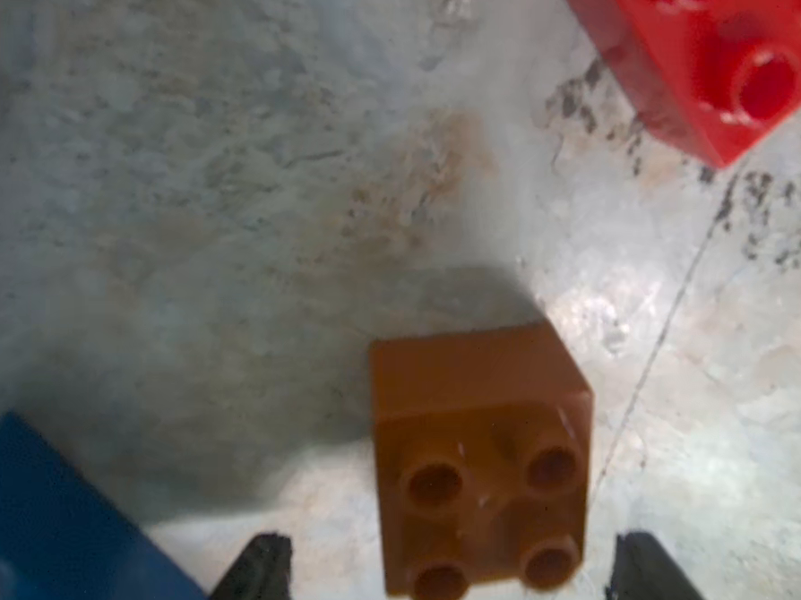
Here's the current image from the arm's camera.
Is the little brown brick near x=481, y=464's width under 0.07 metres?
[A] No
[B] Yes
B
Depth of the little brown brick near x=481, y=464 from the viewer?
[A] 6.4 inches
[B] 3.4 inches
B
